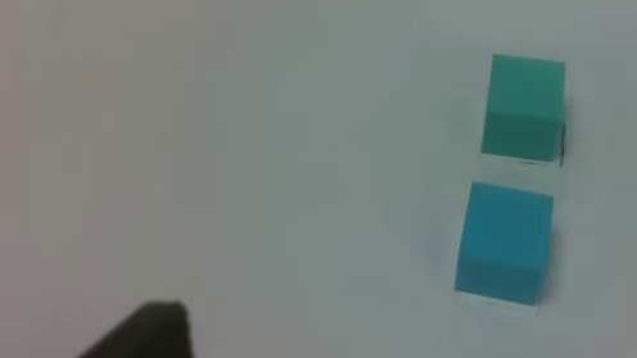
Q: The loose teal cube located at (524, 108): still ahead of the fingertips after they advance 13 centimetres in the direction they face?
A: yes
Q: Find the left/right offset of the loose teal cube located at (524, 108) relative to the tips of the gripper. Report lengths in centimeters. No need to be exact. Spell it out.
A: right six centimetres
